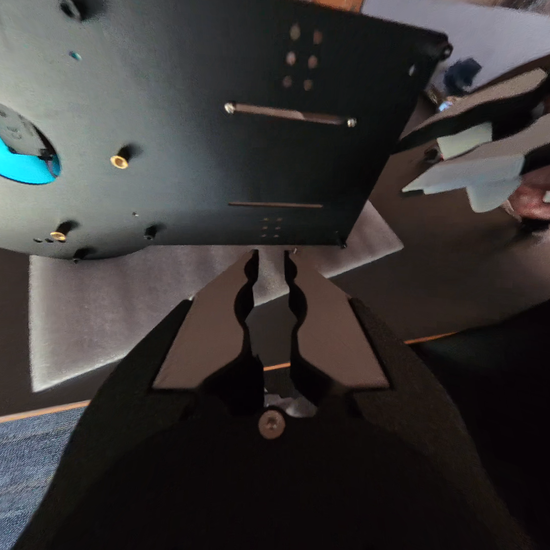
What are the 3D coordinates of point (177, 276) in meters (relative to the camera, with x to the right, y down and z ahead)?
(-0.072, 0.001, 0.171)

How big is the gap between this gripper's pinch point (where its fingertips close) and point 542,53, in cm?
54.6

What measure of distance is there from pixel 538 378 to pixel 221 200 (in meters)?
0.237

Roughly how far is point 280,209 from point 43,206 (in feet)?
0.470

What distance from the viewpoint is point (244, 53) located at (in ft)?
0.324

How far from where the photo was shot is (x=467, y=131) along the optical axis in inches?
7.32

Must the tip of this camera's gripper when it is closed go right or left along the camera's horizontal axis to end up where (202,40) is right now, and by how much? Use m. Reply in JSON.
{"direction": "left", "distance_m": 0.029}

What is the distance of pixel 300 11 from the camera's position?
0.301 feet

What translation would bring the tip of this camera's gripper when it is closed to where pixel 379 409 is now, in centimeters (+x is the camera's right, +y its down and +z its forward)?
(2.6, 4.8, -9.4)

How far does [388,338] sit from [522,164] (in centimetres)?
15.4

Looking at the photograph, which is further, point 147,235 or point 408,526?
point 147,235

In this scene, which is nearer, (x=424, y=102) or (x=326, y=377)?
(x=326, y=377)

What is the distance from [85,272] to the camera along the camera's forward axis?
0.539ft

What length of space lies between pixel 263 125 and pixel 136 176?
77 mm

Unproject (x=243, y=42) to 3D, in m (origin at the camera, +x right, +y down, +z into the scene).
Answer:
(-0.013, -0.097, 0.096)

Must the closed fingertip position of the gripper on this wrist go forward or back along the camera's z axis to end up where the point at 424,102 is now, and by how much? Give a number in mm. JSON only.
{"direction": "forward", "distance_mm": 188}

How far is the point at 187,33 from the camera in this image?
0.301 ft

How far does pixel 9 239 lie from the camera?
149 mm

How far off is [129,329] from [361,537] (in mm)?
158

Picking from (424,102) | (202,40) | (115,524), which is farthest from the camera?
(424,102)

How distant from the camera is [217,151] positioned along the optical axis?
0.127 metres

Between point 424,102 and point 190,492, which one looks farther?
point 424,102

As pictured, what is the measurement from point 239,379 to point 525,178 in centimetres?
24.8

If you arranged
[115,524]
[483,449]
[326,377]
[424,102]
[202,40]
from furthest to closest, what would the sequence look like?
[424,102]
[483,449]
[202,40]
[326,377]
[115,524]

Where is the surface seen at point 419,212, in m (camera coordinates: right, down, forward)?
(0.147, -0.063, 0.235)

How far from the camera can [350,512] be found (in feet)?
0.131

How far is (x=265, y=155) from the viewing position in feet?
0.437
